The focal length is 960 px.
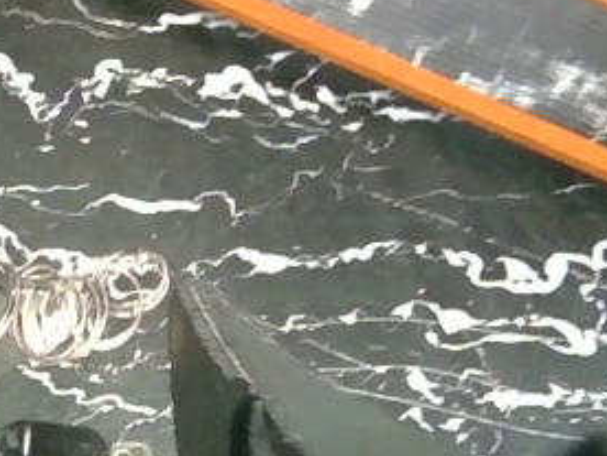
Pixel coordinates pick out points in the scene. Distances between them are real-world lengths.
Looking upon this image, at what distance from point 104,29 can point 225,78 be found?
0.264 feet

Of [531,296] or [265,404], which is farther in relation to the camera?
[531,296]

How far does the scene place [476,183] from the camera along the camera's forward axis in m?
0.62

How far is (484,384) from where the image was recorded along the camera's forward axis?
0.54 metres

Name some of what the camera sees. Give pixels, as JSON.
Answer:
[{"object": "keyring", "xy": [56, 300]}]

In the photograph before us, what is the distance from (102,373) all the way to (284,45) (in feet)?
0.88

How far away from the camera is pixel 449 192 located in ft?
2.00

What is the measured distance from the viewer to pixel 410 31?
0.68m

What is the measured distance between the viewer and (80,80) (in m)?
0.55

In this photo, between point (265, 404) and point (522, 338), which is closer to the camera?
point (265, 404)

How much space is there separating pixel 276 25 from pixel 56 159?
17.3 centimetres

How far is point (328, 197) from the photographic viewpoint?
22.46 inches

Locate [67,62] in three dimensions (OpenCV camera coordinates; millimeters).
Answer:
(-139, -98, 550)

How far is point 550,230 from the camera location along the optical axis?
625 mm

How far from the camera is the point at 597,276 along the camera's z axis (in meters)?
0.62

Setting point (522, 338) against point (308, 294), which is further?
point (522, 338)

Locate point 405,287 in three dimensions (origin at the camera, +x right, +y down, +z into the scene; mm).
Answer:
(53, 32, 556)

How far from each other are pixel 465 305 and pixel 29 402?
0.25 m
